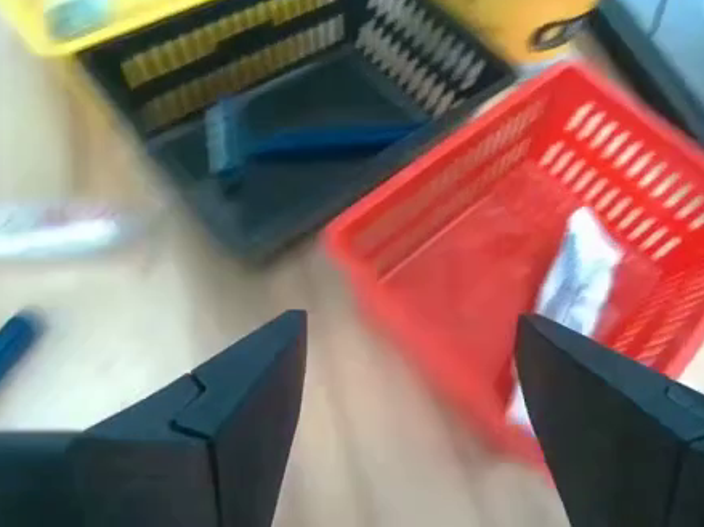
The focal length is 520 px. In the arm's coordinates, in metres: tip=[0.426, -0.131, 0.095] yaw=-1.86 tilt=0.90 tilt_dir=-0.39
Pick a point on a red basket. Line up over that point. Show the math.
Red basket: at (443, 245)
Spot straight below the gripper: (366, 428)
Error right in the picture: about 0.035 m
Error up in the picture: about 0.080 m
Picture right, in the arm's axes = (cos(yaw), sin(yaw)) = (cos(-1.86), sin(-1.86)) = (-0.285, -0.958)
Picture up, in the arm's axes = (-sin(yaw), cos(yaw)) = (0.958, -0.285)
Move = error right * picture right + error up * picture up = 0.035 * (-0.285, -0.958) + 0.080 * (0.958, -0.285) = (0.067, -0.056) m
Goal = tip + move = (0.426, -0.131) + (0.067, -0.056) = (0.493, -0.187) m
Distance to move = sqrt(0.067^2 + (-0.056)^2) = 0.087 m
Already lined up (within 0.02 m)? 0.087 >= 0.02, so no
